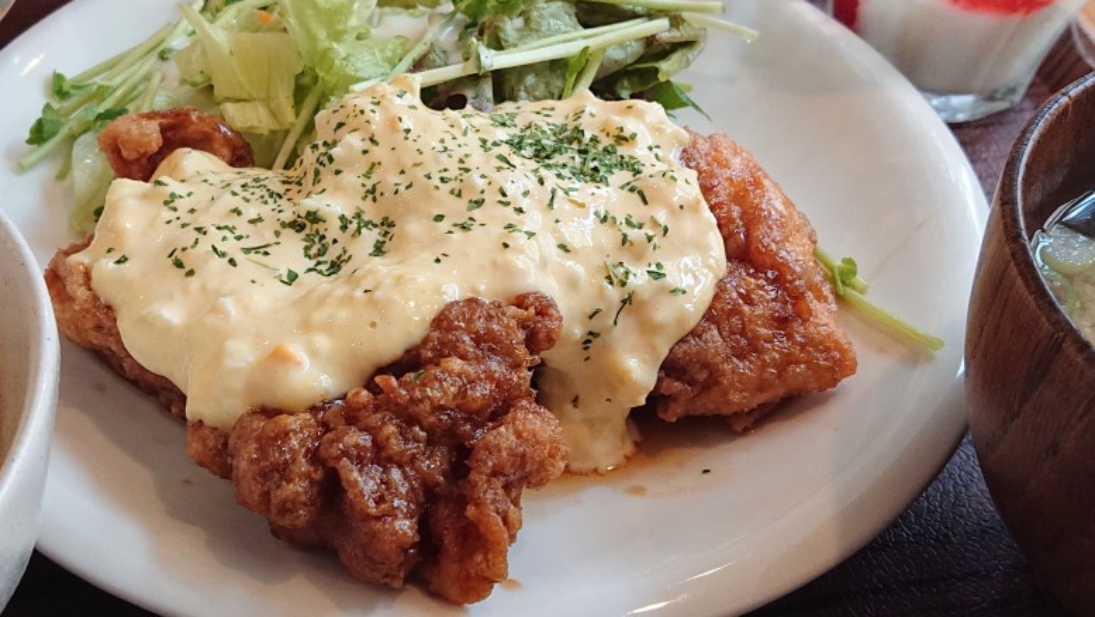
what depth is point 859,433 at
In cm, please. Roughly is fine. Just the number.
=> 39
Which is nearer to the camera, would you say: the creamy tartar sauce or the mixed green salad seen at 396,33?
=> creamy tartar sauce
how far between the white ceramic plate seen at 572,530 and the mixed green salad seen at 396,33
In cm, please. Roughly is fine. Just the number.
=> 17
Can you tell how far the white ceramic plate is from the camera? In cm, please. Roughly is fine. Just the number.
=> 38
